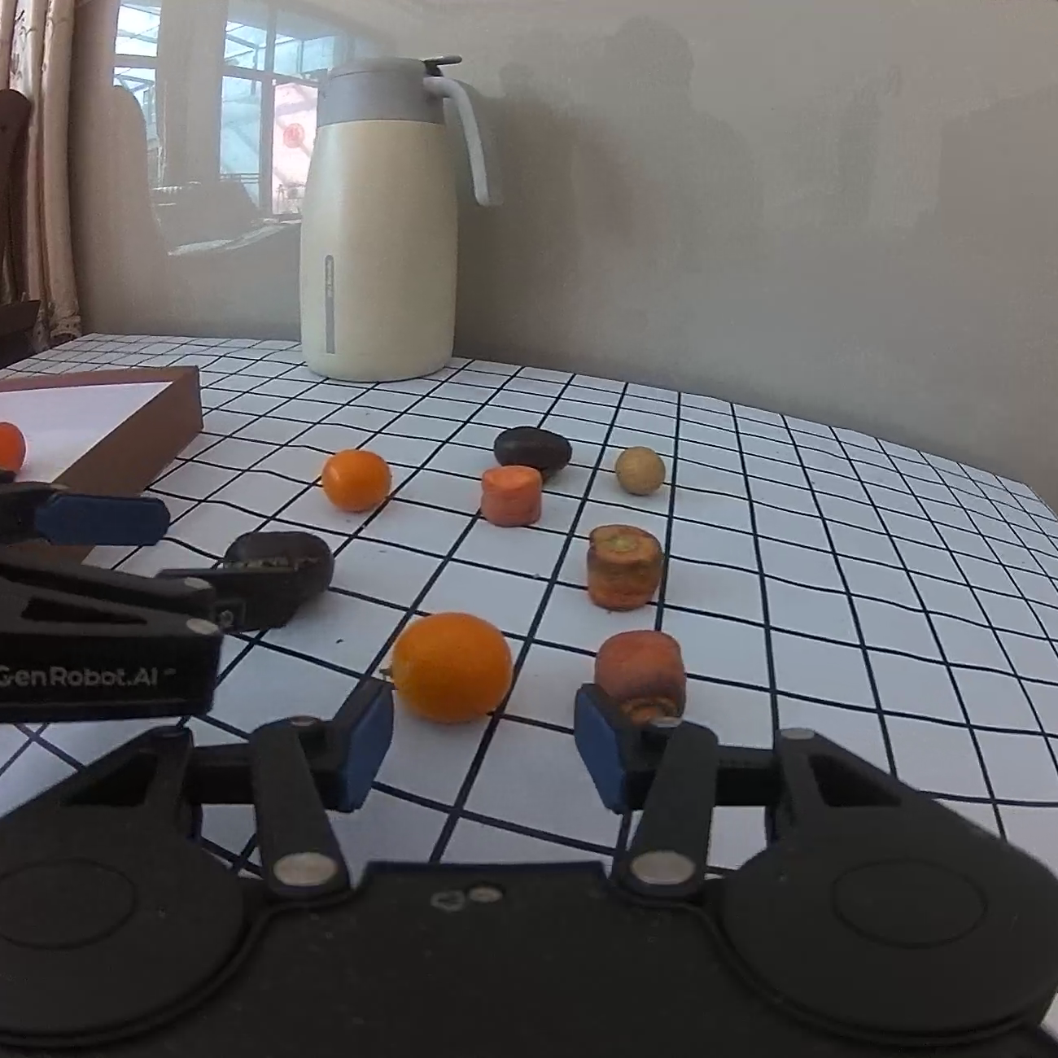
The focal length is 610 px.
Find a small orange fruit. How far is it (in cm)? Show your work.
Pixel: (453, 674)
Edges: (391, 667), (512, 667)
Apparent span = 512 - 391 = 121 px
Physical span: about 3.6 cm
Distance from the camera = focal length * physical span / apparent span = 610 * 3.6 / 121 = 18.1 cm
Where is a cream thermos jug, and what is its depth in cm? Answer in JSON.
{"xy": [377, 269], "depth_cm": 42.1}
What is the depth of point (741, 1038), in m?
0.034
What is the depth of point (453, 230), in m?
0.442
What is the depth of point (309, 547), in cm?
21.8
